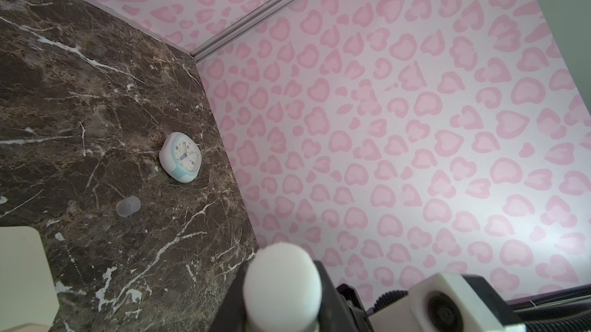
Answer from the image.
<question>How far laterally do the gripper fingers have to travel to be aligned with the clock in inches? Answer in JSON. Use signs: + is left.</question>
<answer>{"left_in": 8.3}</answer>
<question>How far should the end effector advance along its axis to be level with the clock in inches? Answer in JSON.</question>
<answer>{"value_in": 14.2}</answer>
